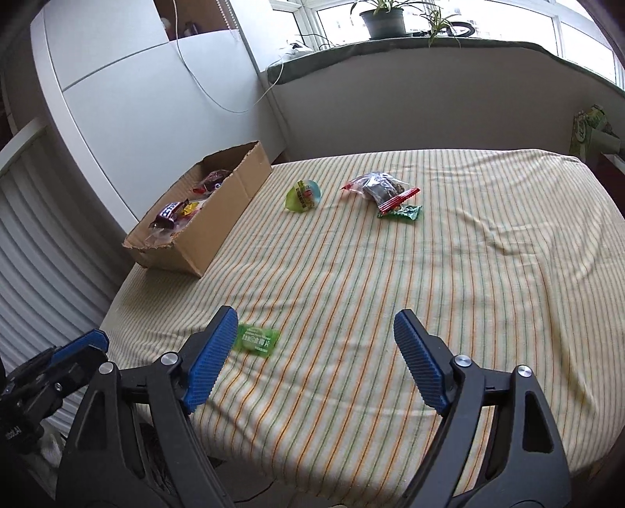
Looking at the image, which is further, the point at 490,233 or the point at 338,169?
the point at 338,169

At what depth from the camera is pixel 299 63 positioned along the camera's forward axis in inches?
24.00

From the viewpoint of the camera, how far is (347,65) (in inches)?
22.58

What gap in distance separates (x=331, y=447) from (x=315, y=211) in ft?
0.827

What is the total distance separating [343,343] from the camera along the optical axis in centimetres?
17.0

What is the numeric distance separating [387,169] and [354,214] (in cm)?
10.3

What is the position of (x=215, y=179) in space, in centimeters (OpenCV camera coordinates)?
(-18.5, -12.7, 41.7)

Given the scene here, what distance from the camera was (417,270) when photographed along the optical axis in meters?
0.196

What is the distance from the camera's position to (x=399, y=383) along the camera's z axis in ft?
0.443

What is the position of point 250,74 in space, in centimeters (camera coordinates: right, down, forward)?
(-21.4, -58.5, 64.4)

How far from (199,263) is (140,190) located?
0.283 meters

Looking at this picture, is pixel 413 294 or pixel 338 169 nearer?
pixel 413 294

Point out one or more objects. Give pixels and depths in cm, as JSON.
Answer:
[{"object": "green jelly cup", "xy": [304, 195], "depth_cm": 30.2}, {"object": "striped yellow cloth", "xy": [391, 293], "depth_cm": 18.7}, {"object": "cardboard box", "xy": [219, 223], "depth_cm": 30.2}, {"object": "small green candy packet", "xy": [257, 339], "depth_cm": 18.8}]

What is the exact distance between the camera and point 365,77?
0.587 m

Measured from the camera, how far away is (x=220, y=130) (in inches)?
22.69

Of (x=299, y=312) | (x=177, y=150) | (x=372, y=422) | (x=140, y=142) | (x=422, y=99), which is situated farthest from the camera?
(x=422, y=99)

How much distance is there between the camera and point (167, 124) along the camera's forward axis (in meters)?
0.425

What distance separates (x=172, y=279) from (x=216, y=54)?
0.649 m
